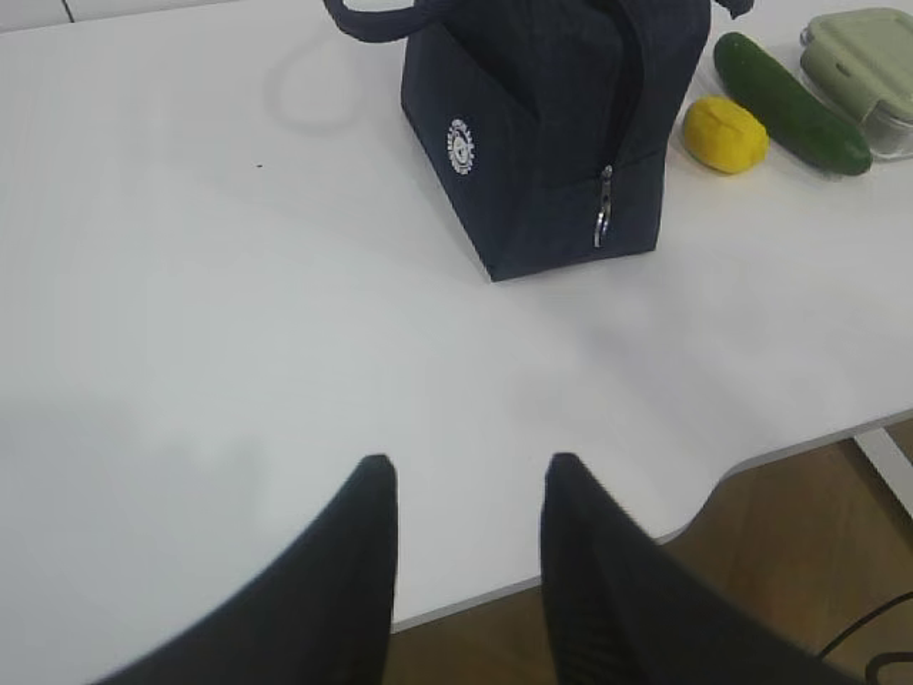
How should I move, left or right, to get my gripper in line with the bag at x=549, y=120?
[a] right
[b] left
a
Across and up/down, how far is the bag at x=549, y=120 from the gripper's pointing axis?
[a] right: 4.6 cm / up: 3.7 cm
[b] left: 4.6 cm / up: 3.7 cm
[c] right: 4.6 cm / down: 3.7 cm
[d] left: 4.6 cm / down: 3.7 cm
a
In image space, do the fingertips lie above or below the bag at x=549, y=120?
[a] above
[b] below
b
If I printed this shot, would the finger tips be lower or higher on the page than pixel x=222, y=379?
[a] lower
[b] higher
a
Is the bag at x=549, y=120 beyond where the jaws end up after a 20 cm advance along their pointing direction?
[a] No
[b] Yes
b
